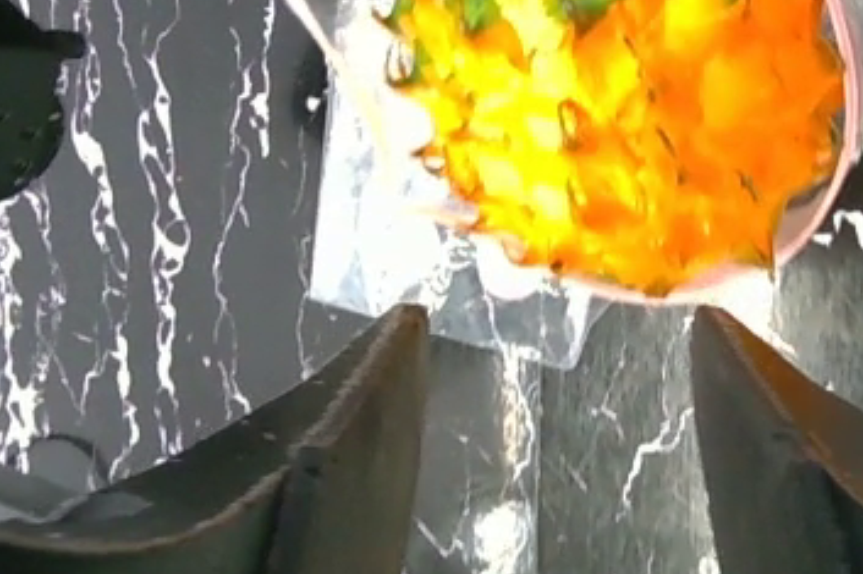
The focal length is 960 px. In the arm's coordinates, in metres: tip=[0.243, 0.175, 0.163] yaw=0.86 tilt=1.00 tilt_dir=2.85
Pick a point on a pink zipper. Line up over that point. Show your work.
Pink zipper: pixel (847, 74)
Going straight down, the gripper lands at: (848, 272)
Offset right in the picture ≈ 0.021 m
Offset up in the picture ≈ 0.047 m
Picture right, in the arm's axes = (cos(yaw), sin(yaw)) = (cos(0.86), sin(0.86)) = (0.652, 0.758)
Picture up, in the arm's axes = (-sin(yaw), cos(yaw)) = (-0.758, 0.652)
Move = offset right * picture right + offset up * picture up = 0.021 * (0.652, 0.758) + 0.047 * (-0.758, 0.652) = (-0.022, 0.047) m
Goal = tip + move = (0.243, 0.175) + (-0.022, 0.047) = (0.221, 0.222) m
Length of the move = sqrt((-0.022)^2 + 0.047^2) = 0.052 m
Lined up to begin with (within 0.02 m)? 0.052 >= 0.02, so no
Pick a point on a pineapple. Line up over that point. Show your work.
Pineapple: pixel (619, 111)
Going straight down, the gripper lands at: (848, 272)
Offset right in the picture ≈ -0.011 m
Offset up in the picture ≈ 0.038 m
Picture right, in the arm's axes = (cos(yaw), sin(yaw)) = (cos(0.86), sin(0.86)) = (0.652, 0.758)
Picture up, in the arm's axes = (-sin(yaw), cos(yaw)) = (-0.758, 0.652)
Move = offset right * picture right + offset up * picture up = -0.011 * (0.652, 0.758) + 0.038 * (-0.758, 0.652) = (-0.036, 0.016) m
Goal = tip + move = (0.243, 0.175) + (-0.036, 0.016) = (0.207, 0.191) m
Length of the move = sqrt((-0.036)^2 + 0.016^2) = 0.039 m
Lined up to begin with (within 0.02 m)? 0.039 >= 0.02, so no
